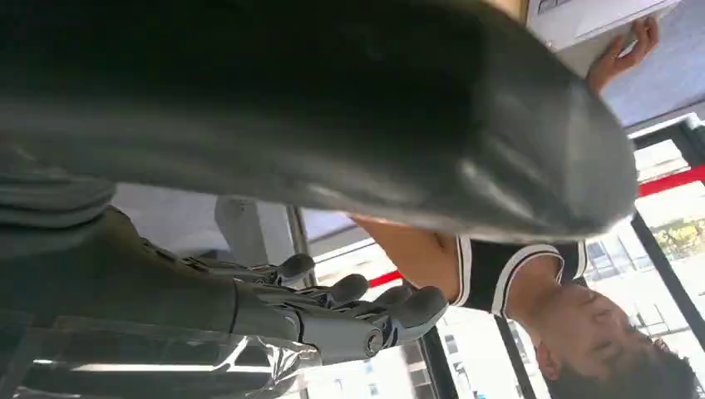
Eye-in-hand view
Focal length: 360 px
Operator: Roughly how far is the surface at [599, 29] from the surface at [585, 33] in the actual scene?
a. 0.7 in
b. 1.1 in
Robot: a.
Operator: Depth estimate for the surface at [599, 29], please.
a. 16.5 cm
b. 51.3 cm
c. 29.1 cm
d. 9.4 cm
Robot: b.
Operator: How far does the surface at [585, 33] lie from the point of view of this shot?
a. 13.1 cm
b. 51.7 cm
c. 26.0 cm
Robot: b.
